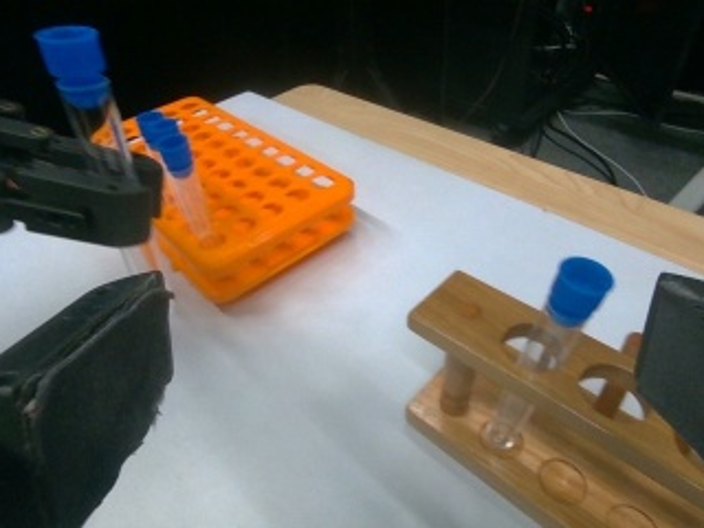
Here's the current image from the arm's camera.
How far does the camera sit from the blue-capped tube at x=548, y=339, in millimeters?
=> 161 mm.
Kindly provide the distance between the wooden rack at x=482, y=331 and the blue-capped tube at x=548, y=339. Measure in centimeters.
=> 2.7 cm.
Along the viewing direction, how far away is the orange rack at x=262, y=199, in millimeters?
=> 332 mm.
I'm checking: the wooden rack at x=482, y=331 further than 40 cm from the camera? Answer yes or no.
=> No.
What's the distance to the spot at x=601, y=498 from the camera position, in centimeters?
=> 20.0 cm.
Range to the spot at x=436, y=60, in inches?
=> 56.9 in.
